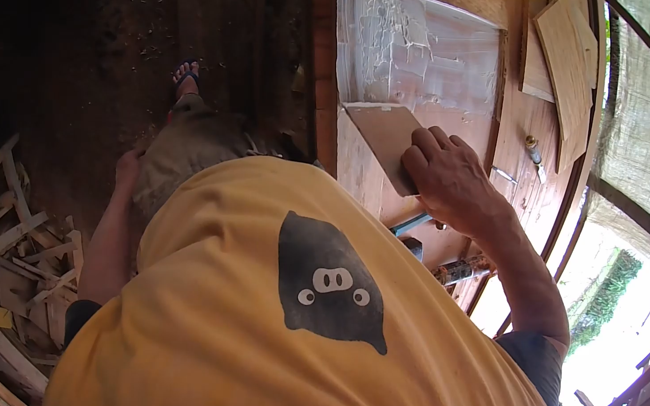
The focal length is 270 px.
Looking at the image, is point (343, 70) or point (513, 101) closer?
point (343, 70)

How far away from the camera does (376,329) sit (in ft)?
0.520

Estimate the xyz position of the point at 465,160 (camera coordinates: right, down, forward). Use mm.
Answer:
(160, -52, 282)

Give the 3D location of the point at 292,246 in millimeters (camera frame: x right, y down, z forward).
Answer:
(-23, 31, 192)

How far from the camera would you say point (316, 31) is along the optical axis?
363mm

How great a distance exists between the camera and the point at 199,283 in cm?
15.9

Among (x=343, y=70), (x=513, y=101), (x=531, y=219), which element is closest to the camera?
(x=343, y=70)

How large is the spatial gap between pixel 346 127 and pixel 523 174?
560mm

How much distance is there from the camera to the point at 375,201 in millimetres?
508

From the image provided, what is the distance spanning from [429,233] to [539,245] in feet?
2.294

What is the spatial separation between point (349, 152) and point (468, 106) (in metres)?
0.282

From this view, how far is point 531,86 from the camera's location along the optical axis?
18.26 inches

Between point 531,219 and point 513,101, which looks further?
point 531,219

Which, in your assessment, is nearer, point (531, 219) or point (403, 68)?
point (403, 68)

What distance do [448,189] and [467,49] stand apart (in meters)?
0.351

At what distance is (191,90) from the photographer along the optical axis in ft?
3.093

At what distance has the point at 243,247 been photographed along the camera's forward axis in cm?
19.4

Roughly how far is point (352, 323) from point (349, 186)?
1.074 feet

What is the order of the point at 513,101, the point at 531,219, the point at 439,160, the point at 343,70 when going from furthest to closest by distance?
the point at 531,219
the point at 513,101
the point at 343,70
the point at 439,160

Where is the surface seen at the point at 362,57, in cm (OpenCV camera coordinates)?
(5.7, -22.6, 37.6)

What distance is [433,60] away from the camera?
16.22 inches

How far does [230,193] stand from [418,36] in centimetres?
39.6

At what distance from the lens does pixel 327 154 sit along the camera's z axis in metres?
0.442
